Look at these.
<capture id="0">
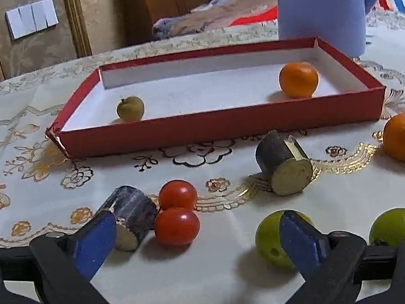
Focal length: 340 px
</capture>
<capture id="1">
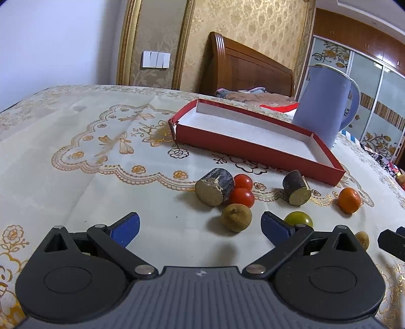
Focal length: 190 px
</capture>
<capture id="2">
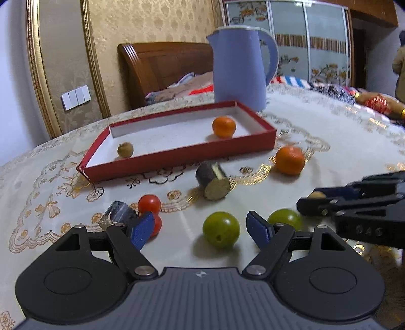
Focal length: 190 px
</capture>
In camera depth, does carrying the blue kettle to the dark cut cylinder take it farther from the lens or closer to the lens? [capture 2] closer
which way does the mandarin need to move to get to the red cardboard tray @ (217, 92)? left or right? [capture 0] left
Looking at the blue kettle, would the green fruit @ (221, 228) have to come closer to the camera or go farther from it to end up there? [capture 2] farther
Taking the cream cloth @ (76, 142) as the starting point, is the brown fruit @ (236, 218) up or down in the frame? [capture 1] down
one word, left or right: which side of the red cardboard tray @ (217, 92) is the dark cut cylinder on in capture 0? right
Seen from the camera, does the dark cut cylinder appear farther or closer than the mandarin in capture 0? closer
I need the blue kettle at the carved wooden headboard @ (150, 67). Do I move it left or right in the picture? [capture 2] left
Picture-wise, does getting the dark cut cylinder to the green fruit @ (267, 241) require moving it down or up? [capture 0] down
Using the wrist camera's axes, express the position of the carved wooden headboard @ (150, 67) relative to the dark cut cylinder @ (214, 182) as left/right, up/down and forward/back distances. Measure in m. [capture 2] 0.382 to the left; 0.767 up; 1.016 forward
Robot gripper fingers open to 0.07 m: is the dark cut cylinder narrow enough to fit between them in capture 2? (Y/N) Y
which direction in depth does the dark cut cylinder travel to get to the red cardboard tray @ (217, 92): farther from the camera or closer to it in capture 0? farther
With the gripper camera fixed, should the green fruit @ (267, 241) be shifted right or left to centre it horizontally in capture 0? left
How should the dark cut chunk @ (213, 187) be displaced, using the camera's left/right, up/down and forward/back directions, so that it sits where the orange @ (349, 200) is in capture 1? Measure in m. 0.219 to the right; 0.031 down; 0.038 forward
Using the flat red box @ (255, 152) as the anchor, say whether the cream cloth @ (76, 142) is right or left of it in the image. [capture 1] left
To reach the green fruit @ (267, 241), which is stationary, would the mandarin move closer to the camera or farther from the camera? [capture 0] closer
